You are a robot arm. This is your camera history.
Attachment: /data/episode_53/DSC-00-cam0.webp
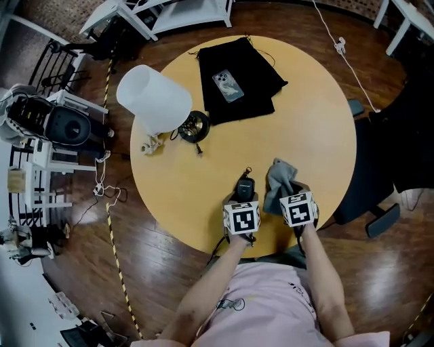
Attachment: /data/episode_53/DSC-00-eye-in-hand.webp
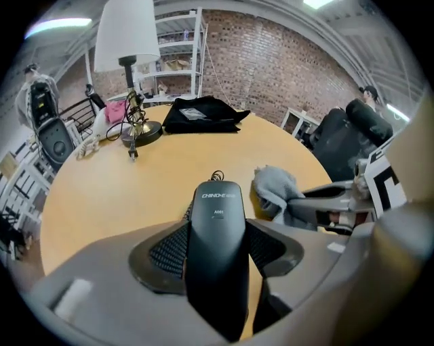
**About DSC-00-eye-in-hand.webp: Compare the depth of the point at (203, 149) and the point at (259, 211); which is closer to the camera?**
the point at (259, 211)

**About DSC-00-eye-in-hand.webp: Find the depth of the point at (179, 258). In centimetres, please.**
6.7 centimetres

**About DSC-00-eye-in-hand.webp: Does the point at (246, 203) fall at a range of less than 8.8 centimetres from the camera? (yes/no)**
no

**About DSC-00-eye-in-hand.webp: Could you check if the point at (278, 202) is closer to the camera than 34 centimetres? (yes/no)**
yes

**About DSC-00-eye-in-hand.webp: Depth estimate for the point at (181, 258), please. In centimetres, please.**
7.1 centimetres

